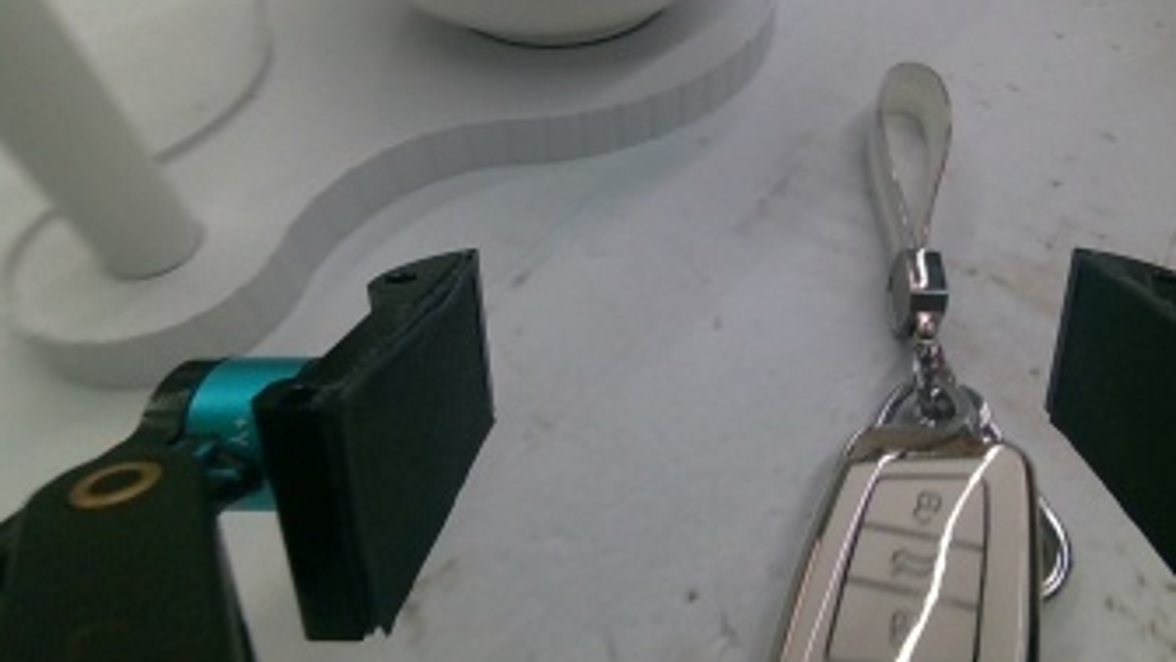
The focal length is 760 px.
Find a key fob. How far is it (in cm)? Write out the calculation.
Pixel: (911, 621)
Edges: (803, 567), (1037, 567)
Apparent size = 1037 - 803 = 234 px
Actual size ≈ 3.9 cm
Distance from the camera = focal length · actual size / apparent size = 760 · 3.9 / 234 = 12.7 cm
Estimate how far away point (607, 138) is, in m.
0.21
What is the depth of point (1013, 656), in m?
0.12
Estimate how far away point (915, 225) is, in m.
0.20
